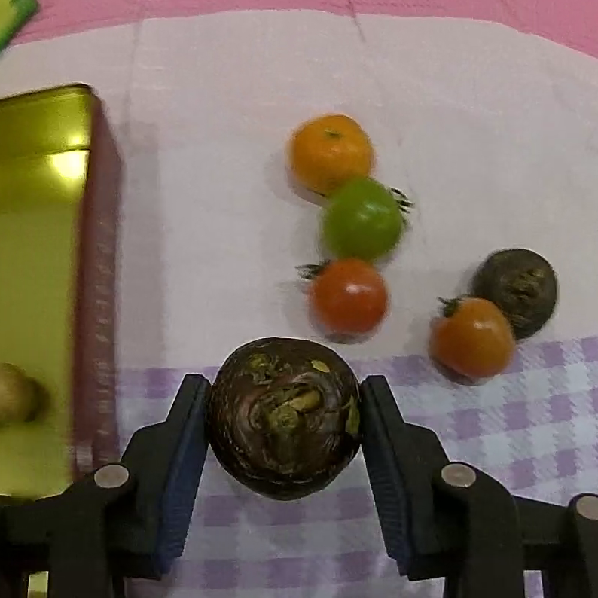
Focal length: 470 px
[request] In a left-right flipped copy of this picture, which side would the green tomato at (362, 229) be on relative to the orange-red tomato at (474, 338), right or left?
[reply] right
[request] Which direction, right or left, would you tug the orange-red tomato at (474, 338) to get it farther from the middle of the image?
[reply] right
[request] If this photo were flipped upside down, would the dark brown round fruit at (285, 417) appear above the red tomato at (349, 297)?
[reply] yes
